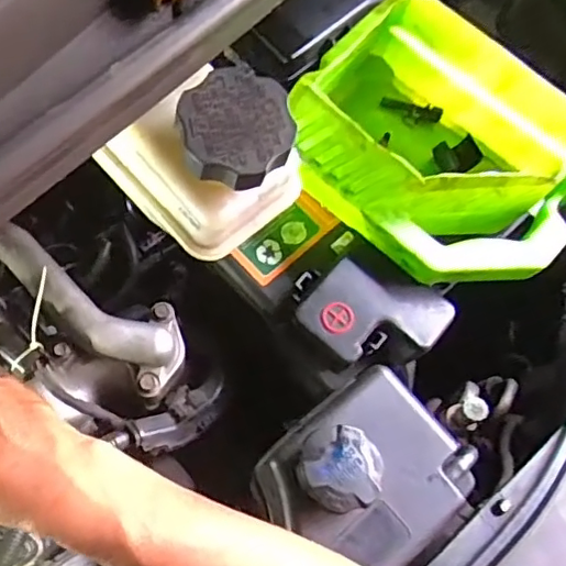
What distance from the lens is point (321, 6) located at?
0.600 meters

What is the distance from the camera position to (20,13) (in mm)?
255

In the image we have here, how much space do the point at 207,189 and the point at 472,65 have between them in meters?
0.272

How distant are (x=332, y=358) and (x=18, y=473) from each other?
9.54 inches

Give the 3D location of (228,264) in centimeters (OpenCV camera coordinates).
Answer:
(-4.6, -1.4, 50.9)

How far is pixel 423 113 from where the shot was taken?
1.896ft

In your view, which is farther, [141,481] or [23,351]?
[23,351]

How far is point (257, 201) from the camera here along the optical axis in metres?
0.356

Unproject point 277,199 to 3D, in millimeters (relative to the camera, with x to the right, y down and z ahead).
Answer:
(-5, -47, 376)

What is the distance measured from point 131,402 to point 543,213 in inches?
13.51

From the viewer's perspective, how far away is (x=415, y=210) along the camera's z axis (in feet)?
1.598

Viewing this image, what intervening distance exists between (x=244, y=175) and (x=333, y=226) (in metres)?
0.220

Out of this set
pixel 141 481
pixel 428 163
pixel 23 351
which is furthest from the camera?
pixel 428 163

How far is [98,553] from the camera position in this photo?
0.298 metres

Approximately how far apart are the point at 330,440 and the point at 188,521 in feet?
0.357

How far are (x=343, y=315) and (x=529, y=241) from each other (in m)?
0.136

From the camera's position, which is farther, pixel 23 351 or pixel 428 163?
pixel 428 163

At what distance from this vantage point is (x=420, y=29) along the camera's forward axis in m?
0.531

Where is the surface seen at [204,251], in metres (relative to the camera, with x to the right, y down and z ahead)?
(-0.046, -0.018, 0.361)

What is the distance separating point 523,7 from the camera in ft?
2.228

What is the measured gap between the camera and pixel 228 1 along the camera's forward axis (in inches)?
12.06

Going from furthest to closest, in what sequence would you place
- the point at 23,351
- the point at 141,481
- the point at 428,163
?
the point at 428,163 > the point at 23,351 > the point at 141,481
